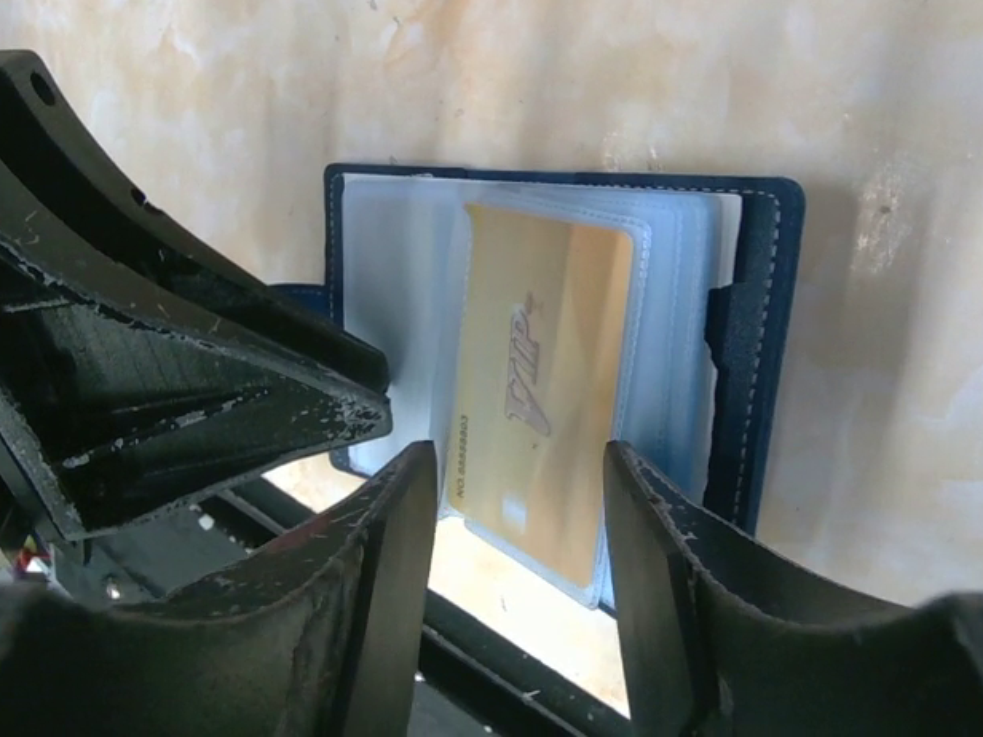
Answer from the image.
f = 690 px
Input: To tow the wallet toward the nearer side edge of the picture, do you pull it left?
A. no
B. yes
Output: A
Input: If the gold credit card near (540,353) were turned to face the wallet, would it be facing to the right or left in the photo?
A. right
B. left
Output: A
